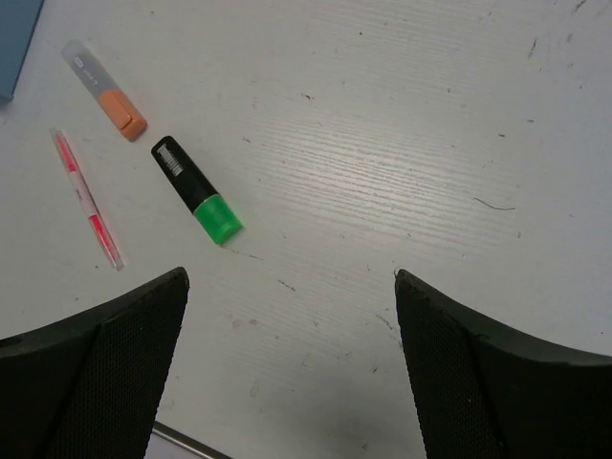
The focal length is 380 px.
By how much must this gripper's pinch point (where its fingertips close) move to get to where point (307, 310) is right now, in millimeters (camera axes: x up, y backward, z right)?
(-41, -138, 7)

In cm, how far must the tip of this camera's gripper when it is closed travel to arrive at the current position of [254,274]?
15.5

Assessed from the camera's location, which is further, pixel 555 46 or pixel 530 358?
pixel 555 46

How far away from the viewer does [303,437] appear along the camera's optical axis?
0.280 metres

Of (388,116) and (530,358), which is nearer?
(530,358)

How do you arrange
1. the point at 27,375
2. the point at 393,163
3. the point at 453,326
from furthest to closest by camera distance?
the point at 393,163
the point at 453,326
the point at 27,375

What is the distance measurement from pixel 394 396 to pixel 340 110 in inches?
8.64

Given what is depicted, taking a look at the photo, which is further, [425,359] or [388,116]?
[388,116]

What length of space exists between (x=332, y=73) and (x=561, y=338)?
25.5cm

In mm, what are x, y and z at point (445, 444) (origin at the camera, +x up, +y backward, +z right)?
(-55, -97, 36)

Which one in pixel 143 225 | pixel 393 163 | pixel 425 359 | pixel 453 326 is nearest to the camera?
pixel 453 326

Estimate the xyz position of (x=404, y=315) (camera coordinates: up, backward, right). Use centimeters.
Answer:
(-2.9, -13.4, 3.5)

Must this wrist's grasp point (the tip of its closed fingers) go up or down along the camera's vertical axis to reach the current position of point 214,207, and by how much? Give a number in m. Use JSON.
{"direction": "up", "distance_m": 0.039}

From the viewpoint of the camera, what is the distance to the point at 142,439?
0.361 feet

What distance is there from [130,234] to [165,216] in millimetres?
38

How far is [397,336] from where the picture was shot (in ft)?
0.890

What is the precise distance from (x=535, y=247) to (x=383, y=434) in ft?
0.557

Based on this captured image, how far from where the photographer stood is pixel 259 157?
0.308m

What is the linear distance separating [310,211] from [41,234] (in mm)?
261

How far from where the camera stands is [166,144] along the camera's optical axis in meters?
0.315

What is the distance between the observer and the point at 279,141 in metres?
0.305

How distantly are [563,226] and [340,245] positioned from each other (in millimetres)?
154

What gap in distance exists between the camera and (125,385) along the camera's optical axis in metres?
0.099

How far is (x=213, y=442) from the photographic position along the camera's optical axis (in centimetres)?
29.6

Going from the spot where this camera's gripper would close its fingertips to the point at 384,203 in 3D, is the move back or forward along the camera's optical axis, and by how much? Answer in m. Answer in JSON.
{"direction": "forward", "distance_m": 0.132}

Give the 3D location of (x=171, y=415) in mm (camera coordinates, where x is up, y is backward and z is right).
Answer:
(-148, -306, -111)

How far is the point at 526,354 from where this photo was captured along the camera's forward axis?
7.0 cm
